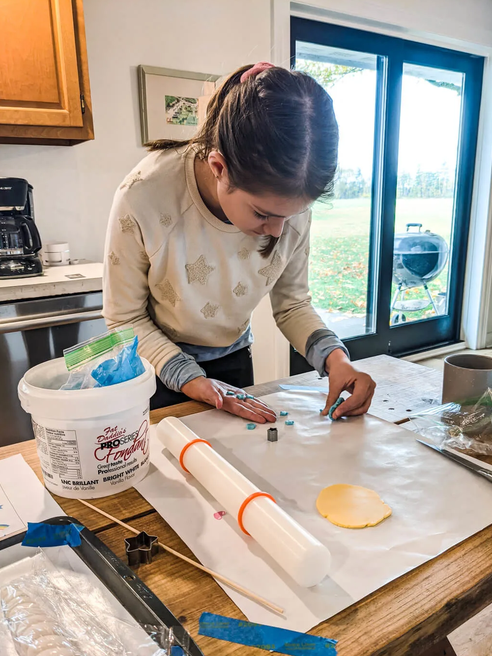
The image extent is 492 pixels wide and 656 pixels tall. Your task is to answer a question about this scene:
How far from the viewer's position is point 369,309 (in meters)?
3.26

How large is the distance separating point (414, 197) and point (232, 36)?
1.59 m

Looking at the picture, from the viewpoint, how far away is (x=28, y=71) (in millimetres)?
1734

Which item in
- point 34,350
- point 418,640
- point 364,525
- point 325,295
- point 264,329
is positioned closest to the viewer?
point 418,640

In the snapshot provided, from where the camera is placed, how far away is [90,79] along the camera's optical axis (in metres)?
1.99

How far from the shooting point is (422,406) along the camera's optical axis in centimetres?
95

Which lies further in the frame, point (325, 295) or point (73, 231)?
point (325, 295)

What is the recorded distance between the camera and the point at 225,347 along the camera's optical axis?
4.11 feet

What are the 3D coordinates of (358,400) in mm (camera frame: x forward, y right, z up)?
(879, 199, -128)

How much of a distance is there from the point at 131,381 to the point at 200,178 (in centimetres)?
55

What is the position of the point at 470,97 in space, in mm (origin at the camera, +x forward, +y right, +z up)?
(3332, 1505, 1546)

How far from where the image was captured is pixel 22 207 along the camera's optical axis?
5.93 ft

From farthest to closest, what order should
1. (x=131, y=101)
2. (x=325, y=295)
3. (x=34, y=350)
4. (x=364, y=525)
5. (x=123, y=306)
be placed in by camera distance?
(x=325, y=295) > (x=131, y=101) > (x=34, y=350) > (x=123, y=306) > (x=364, y=525)

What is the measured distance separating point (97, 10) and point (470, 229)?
9.04 feet

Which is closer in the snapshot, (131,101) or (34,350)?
(34,350)

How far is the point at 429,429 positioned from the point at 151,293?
63 centimetres

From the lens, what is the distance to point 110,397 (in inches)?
23.7

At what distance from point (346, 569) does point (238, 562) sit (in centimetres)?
11

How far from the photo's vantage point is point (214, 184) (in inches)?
39.9

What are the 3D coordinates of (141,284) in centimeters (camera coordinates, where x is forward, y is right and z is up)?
(105, -22, 9)

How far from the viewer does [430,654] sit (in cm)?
77

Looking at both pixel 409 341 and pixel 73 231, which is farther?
pixel 409 341

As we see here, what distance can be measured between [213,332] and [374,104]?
235 centimetres
